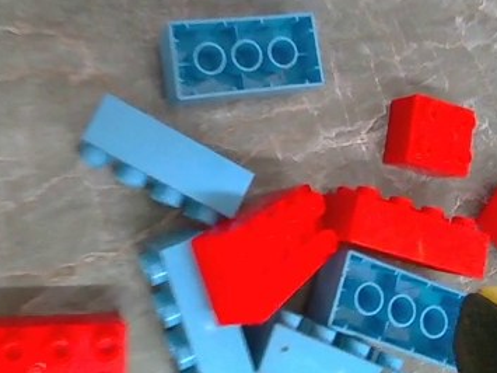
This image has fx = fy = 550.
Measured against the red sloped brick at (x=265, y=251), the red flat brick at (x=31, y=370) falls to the left in the image.
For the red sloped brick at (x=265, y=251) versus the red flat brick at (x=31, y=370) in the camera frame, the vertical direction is up.
